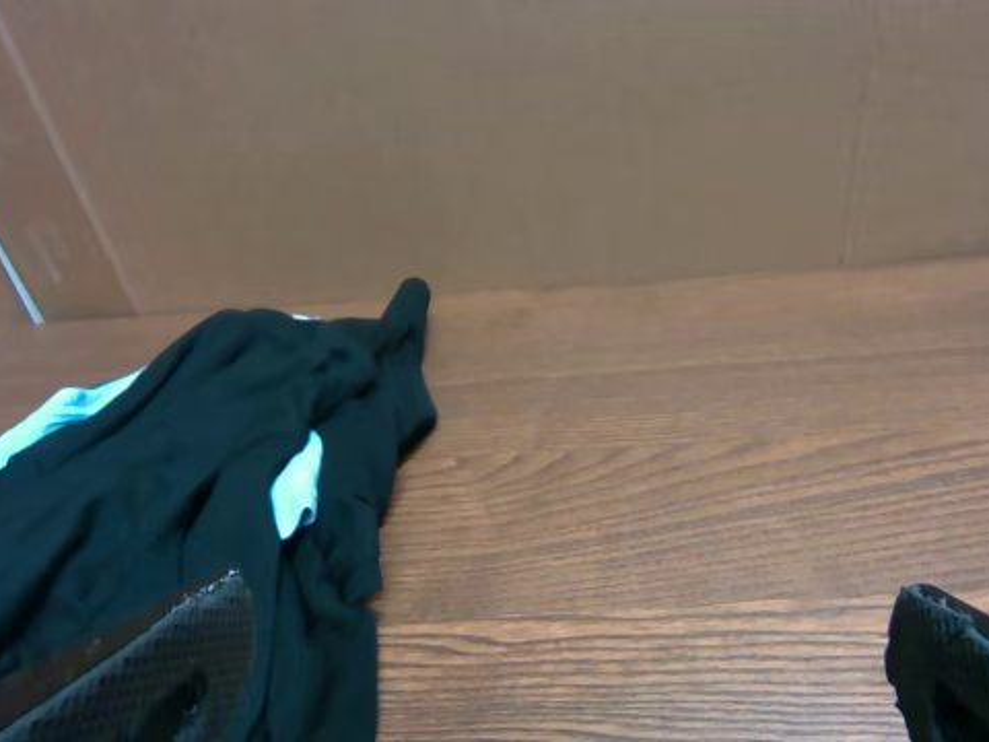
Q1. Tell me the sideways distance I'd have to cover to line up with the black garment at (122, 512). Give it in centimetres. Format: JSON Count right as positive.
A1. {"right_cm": -21.6}

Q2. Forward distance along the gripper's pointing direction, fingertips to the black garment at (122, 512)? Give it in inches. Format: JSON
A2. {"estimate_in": 7.2}

